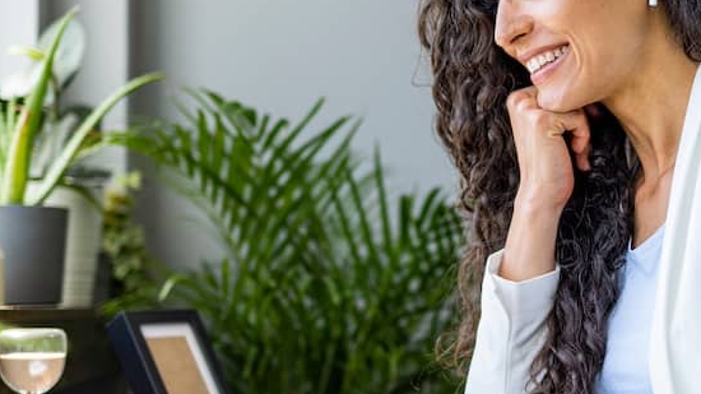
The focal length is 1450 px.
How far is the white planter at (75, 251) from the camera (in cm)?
312.7
